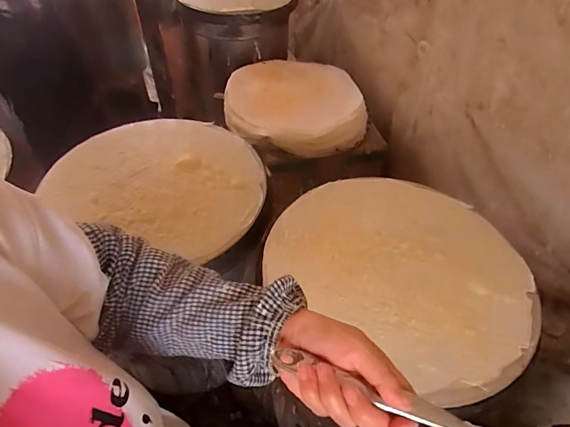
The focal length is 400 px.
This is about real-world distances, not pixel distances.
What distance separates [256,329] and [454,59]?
2.657 ft

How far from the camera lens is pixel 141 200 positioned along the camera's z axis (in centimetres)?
69.5

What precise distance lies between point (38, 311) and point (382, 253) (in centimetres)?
46.0

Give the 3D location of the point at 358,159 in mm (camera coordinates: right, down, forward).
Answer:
(205, -152, 1132)

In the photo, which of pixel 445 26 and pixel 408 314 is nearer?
pixel 408 314

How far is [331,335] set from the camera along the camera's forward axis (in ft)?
1.054

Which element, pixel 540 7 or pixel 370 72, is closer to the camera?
pixel 540 7

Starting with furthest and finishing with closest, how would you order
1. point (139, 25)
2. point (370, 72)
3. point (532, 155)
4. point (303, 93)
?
1. point (139, 25)
2. point (370, 72)
3. point (303, 93)
4. point (532, 155)

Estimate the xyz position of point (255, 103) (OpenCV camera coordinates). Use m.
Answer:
(-0.085, -0.311, 1.143)

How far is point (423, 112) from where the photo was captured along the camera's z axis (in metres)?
1.085

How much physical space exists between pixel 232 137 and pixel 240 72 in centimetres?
52.5

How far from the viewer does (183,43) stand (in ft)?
5.115

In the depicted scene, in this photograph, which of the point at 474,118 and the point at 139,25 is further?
the point at 139,25

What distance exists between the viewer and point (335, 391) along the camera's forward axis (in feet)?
0.979

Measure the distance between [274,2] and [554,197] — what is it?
3.294 feet

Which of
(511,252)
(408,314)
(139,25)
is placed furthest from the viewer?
(139,25)

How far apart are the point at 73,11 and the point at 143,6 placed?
358 millimetres

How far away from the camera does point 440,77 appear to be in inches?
38.05

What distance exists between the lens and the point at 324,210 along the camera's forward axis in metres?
0.666

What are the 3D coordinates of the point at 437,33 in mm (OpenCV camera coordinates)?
(353, -417, 935)

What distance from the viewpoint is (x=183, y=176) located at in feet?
2.369

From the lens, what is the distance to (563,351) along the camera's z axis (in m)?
0.849

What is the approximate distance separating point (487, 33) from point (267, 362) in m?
0.773
